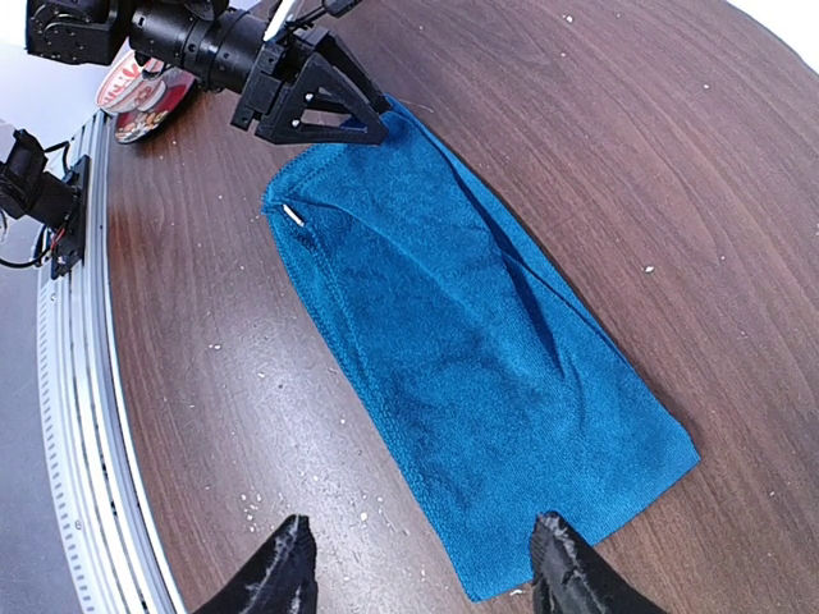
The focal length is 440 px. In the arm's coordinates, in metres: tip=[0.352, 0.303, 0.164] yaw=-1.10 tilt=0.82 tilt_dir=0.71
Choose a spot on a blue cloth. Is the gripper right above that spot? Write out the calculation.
Blue cloth: pixel (509, 412)
Spot straight below the gripper: (486, 495)
Error right in the image ≈ 0.014 m
Error up in the image ≈ 0.046 m
Image right, in the arm's axes = (cos(yaw), sin(yaw)) = (cos(-1.10), sin(-1.10)) = (0.454, -0.891)
Image up, in the arm's axes = (-sin(yaw), cos(yaw)) = (0.891, 0.454)
Move = error right · image right + error up · image up = 0.014 · (0.454, -0.891) + 0.046 · (0.891, 0.454) = (0.047, 0.008) m
Goal = tip + move = (0.352, 0.303) + (0.047, 0.008) = (0.399, 0.311) m
Length of the move = √(0.047² + 0.008²) = 0.048 m
Lined up (within 0.02 m)? 0.048 ≥ 0.02, so no
